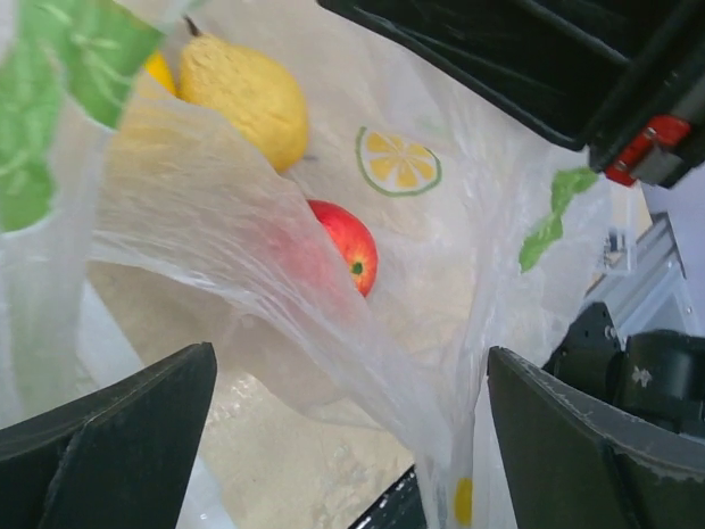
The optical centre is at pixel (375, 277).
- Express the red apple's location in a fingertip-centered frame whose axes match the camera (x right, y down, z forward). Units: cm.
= (-0.9, -5.3, 16.8)
